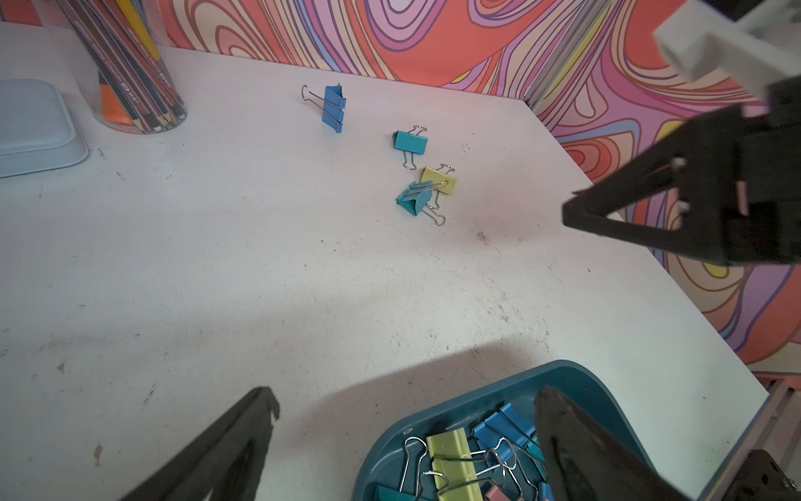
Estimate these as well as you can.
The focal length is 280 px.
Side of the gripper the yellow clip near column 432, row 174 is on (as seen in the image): right
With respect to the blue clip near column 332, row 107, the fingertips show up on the right side of the frame.
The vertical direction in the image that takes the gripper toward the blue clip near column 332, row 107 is up.
